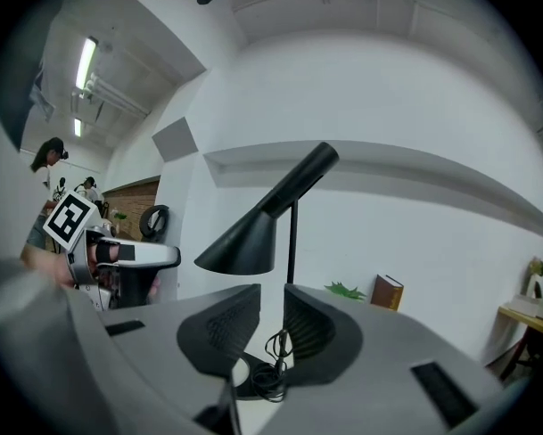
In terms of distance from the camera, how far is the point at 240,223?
0.694 feet

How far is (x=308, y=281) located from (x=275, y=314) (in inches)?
9.10

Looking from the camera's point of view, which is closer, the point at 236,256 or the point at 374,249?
the point at 236,256

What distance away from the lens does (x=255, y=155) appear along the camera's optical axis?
64.0 centimetres

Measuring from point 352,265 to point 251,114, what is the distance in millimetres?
846

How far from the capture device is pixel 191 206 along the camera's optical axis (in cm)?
64.6

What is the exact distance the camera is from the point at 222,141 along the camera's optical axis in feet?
2.018

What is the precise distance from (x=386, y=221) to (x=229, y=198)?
790 millimetres

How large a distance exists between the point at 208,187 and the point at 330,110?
0.733 m

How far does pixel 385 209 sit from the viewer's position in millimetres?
488

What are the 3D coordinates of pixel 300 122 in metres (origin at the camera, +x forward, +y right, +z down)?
(0.483, 0.123, -0.391)

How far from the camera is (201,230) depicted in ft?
2.360

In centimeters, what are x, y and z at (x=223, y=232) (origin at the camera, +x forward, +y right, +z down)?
(72.7, -27.0, 8.3)

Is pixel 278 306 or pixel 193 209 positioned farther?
pixel 193 209

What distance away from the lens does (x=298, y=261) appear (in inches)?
22.71

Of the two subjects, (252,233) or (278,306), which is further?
(278,306)

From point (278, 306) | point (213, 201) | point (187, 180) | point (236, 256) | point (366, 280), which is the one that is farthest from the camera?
point (213, 201)

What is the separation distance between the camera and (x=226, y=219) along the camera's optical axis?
0.730m

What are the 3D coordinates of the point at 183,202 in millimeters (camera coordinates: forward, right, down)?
(623, -459, -77)

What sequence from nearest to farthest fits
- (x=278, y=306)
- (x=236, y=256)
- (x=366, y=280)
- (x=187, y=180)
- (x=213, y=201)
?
(x=236, y=256) < (x=366, y=280) < (x=278, y=306) < (x=187, y=180) < (x=213, y=201)

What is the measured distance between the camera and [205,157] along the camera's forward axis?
0.687 meters

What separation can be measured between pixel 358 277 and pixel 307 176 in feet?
1.756

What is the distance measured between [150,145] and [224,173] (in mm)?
1163
